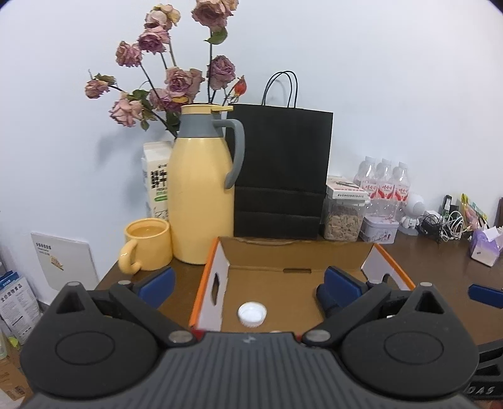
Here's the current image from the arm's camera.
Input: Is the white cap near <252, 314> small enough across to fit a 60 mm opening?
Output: yes
